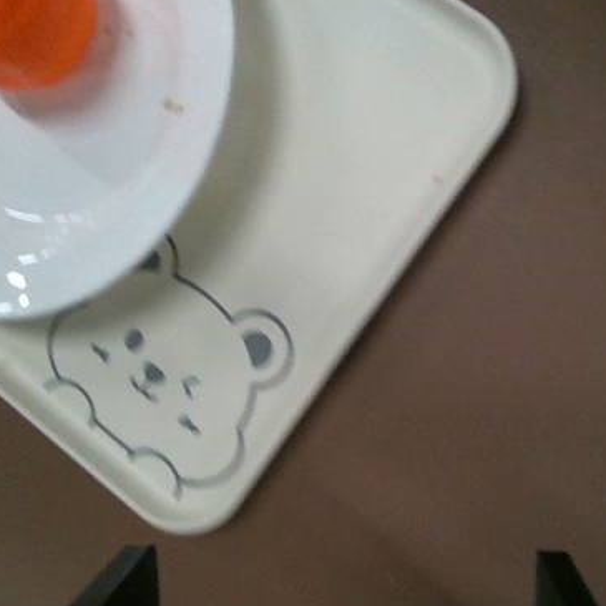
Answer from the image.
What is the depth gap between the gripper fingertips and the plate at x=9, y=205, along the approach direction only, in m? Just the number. 0.158
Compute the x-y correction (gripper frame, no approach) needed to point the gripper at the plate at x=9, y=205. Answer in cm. left by 17.3 / up by 10.3
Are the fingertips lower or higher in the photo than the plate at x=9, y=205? lower
